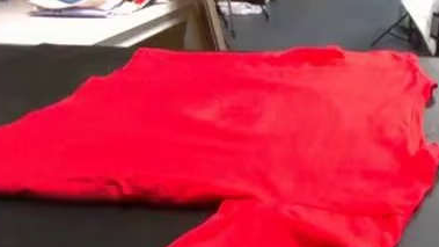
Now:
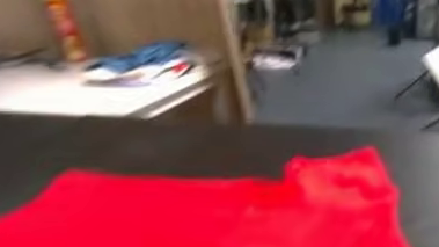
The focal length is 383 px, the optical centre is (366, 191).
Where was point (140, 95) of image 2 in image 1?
[100, 26]
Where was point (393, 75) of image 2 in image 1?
[369, 21]
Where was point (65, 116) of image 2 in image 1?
[15, 45]
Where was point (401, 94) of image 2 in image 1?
[378, 40]
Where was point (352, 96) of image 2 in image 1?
[327, 43]
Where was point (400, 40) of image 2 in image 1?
out of view
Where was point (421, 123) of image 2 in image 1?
hidden
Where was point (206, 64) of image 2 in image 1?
out of view
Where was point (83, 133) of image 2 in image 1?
[41, 62]
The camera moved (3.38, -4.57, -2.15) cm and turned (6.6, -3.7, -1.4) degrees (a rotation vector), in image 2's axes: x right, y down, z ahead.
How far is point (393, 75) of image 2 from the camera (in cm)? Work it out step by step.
Match in image 1: (369, 21)
Lens distortion: small
With the camera's turn undone = (369, 21) rotated by (-6.6, 3.7, 1.4) degrees = (397, 71)
Disparity in x = 397 − 393 = 4 px, too small to triangulate
Estimated depth ≈ 414.1 cm
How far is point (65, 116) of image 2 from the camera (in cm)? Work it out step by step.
Match in image 1: (15, 45)
Lens distortion: small
With the camera's turn undone = (15, 45) rotated by (-6.6, 3.7, 1.4) degrees = (72, 92)
Disparity in y = 92 − 116 = -24 px
Pixels from centre = 92 − 191 = -99 px
Depth = (focal length × move down − pixels from centre × move ahead) ÷ disparity = (383 × (-4.57) − (-99) × (-2.15)) ÷ (-24) = (-1750.31 − 212.85) ÷ (-24) = -1963.16 ÷ (-24) = 81.8 cm
